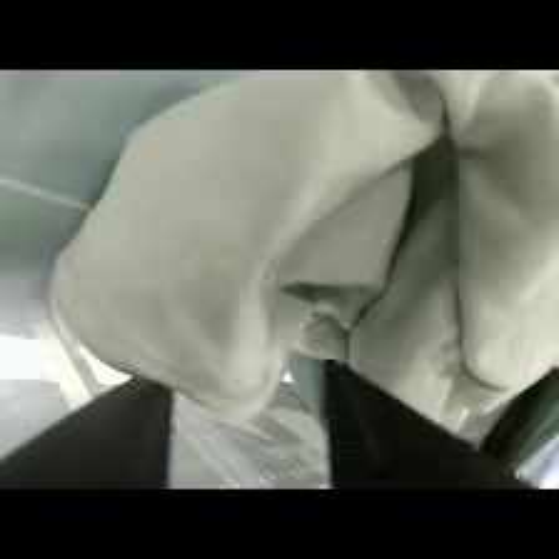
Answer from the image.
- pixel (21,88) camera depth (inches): 5
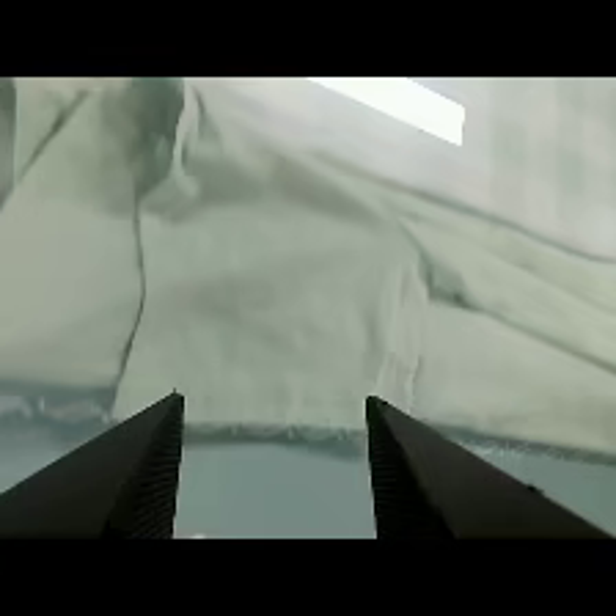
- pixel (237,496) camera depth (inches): 13
